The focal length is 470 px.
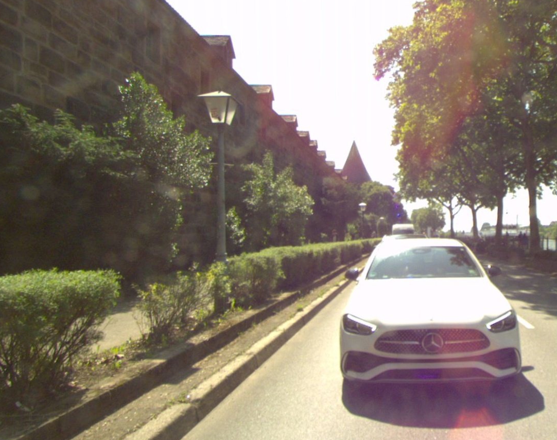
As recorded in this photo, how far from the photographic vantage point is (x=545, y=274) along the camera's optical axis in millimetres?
16434

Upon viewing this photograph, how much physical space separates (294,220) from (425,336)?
72.3 ft

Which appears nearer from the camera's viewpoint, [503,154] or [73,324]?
[73,324]

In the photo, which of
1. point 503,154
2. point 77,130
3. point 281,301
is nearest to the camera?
point 281,301

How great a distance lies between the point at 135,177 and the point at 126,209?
76 centimetres

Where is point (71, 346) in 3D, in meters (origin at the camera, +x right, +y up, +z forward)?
(-1.49, -0.98, 4.12)

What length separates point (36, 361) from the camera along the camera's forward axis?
3643 millimetres

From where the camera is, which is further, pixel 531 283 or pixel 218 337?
pixel 531 283

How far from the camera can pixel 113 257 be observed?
11.1 meters

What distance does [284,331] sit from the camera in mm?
7500

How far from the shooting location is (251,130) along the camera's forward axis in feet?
84.5

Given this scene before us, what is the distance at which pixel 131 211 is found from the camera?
39.2 feet

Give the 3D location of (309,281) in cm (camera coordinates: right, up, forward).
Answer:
(93, -161, 1235)

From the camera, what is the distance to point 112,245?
11.0 m

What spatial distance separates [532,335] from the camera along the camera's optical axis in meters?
6.53

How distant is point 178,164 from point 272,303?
5.11 metres

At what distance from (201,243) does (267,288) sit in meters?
11.3

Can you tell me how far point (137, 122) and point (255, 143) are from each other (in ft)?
47.8

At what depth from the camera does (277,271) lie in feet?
29.6

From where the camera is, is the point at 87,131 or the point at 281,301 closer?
the point at 281,301

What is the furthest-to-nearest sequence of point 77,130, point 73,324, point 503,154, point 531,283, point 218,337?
point 503,154 > point 531,283 > point 77,130 > point 218,337 > point 73,324

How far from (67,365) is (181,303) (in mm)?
1924

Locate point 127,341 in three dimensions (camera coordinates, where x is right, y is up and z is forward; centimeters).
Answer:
(-193, -171, 723)
